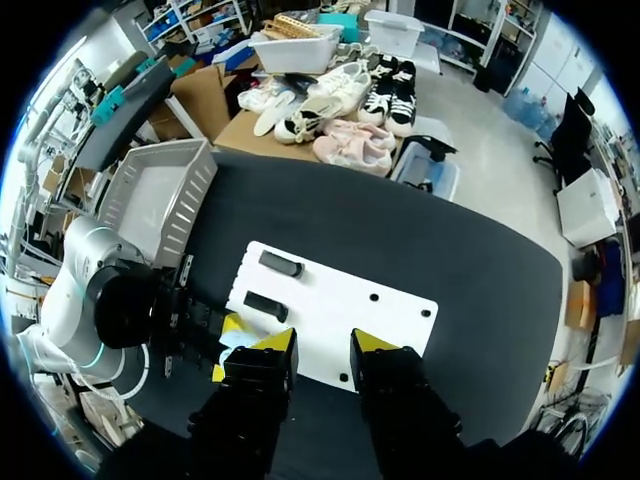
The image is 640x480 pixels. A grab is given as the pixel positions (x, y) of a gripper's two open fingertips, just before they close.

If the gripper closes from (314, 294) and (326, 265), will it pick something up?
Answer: No

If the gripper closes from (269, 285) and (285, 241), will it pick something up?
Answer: Yes

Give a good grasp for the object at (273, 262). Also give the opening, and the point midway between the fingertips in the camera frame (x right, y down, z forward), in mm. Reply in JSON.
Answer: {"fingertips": [[279, 280], [290, 252]], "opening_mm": 42, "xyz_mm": [-56, 22, 291]}

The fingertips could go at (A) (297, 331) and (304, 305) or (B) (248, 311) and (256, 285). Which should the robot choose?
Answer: B

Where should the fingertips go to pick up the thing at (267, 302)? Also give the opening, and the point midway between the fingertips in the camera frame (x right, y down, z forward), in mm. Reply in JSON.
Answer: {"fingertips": [[265, 319], [275, 291]], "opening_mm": 42, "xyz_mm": [-75, 76, 279]}

